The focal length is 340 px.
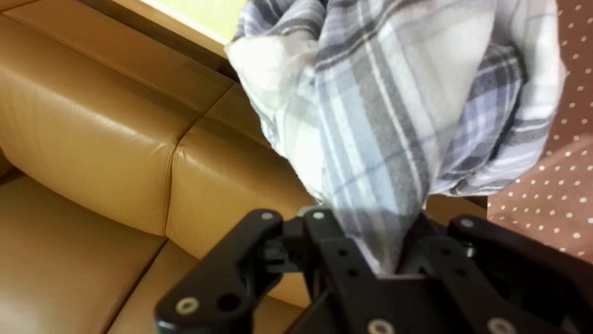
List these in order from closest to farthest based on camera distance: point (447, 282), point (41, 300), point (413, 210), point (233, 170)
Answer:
point (447, 282) → point (413, 210) → point (233, 170) → point (41, 300)

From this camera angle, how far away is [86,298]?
3.214 feet

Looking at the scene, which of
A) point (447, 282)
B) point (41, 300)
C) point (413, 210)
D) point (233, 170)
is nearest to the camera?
point (447, 282)

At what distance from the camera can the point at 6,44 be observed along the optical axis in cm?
81.9

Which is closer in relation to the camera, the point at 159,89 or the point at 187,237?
the point at 159,89

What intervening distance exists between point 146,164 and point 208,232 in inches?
10.25

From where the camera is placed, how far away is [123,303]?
999 millimetres

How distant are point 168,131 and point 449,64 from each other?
0.778 m

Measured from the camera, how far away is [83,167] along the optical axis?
38.69 inches

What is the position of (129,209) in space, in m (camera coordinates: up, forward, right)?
(-0.128, 1.048, -0.520)

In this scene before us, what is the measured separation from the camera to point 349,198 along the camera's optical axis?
0.428 feet

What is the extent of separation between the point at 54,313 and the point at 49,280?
97mm

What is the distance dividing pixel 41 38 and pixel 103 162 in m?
0.337

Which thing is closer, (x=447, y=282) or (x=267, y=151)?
(x=447, y=282)

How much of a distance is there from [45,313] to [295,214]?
75.7cm

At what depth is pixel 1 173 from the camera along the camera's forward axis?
1.109 m

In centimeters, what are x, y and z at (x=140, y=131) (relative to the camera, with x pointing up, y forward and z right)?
(8.7, 81.7, -38.0)

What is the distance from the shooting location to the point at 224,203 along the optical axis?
2.872 ft

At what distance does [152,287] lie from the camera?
89 mm

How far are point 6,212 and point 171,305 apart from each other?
131.8 cm

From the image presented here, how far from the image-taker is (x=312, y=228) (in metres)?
0.120

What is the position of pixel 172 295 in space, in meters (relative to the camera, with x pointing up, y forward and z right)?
(-0.033, 0.087, -0.032)
